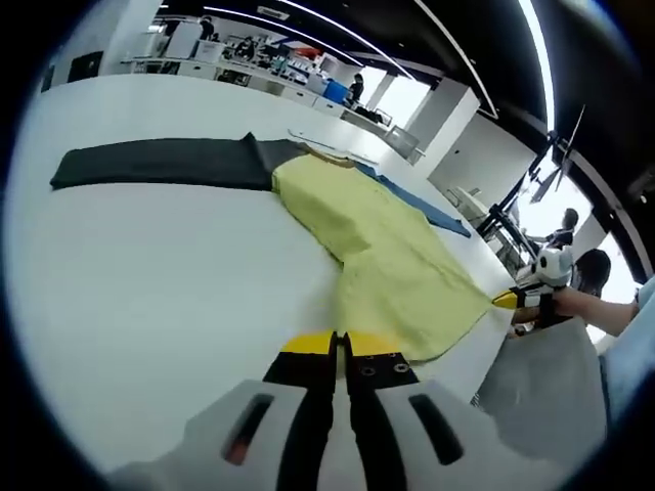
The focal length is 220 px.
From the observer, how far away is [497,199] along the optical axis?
364.8cm

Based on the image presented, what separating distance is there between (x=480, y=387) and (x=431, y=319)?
121 millimetres

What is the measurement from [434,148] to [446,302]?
4.449 m

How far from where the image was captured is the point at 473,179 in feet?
13.167

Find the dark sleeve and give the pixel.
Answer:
[154,164]

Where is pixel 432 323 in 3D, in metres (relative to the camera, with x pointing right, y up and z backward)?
(0.109, -0.096, -0.218)

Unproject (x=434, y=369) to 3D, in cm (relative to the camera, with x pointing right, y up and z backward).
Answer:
(9.6, -12.9, -17.0)

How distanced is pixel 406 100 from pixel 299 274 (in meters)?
5.875

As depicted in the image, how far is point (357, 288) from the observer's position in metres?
0.197

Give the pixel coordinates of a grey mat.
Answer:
(542,384)

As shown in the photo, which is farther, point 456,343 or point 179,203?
point 456,343

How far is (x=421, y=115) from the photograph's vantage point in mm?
3771

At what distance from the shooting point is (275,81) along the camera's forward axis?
1789 millimetres

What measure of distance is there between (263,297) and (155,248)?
3.81 inches

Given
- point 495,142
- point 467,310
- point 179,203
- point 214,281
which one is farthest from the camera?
point 495,142

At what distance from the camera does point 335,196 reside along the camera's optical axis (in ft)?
1.017

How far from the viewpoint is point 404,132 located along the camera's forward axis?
273.8cm

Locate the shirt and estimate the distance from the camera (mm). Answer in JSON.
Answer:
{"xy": [394, 261], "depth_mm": 264}

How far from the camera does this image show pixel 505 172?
11.359 ft

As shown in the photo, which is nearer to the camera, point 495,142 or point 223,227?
point 223,227

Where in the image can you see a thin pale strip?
[366, 159]
